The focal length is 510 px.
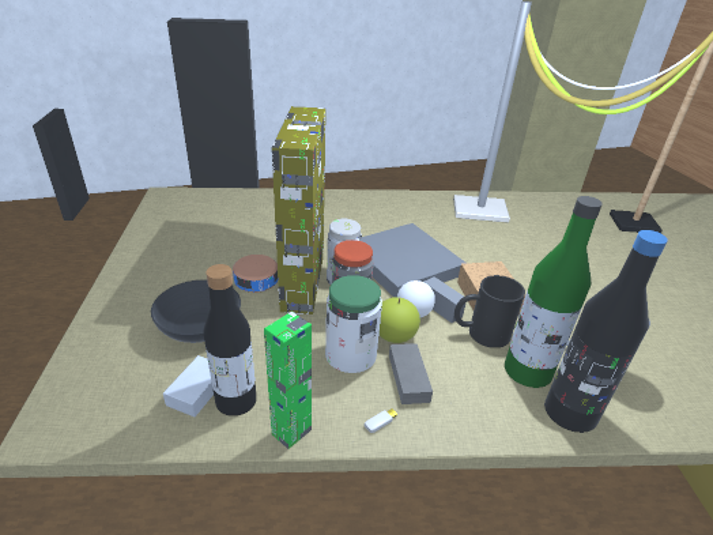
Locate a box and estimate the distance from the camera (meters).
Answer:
[410,257], 1.018 meters

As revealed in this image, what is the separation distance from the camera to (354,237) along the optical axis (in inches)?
35.79

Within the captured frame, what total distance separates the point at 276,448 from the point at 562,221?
89.9cm

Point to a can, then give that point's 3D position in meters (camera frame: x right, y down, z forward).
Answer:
(255,272), at (-0.189, 0.010, 0.941)

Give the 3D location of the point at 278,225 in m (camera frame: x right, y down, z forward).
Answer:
(-0.124, -0.066, 0.804)

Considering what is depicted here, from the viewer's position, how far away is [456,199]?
4.182 ft

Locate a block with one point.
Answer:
(445, 298)

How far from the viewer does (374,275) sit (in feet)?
3.277

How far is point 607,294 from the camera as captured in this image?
629 millimetres

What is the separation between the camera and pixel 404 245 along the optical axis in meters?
1.055

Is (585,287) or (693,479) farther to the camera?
(693,479)

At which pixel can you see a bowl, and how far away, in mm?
(184, 311), 881 mm

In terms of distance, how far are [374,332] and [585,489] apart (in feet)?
4.033

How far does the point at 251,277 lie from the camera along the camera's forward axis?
930mm

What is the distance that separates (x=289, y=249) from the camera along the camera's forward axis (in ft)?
2.719

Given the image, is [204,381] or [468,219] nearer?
[204,381]

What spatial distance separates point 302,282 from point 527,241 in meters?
0.560

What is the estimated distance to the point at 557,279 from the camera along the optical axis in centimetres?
68.7

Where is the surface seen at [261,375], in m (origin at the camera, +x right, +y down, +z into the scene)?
(-0.147, 0.167, 0.780)

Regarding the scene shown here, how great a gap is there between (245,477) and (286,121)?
116.9 cm

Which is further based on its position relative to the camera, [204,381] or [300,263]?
[300,263]
